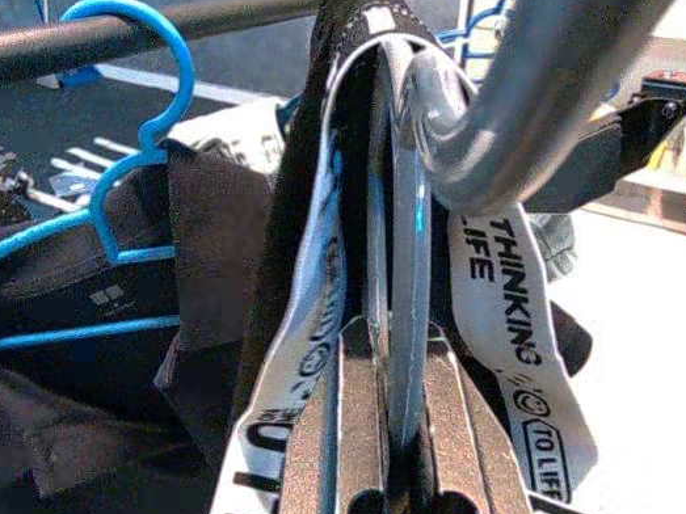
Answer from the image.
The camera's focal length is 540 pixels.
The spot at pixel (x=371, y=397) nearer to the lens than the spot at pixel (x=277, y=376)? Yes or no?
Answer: yes
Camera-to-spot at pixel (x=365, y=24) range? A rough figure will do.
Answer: It's roughly 11 centimeters from the lens.
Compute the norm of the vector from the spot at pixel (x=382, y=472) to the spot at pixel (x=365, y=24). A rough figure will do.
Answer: ~8 centimeters
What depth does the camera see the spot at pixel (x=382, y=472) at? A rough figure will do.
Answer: Depth: 7 centimeters.
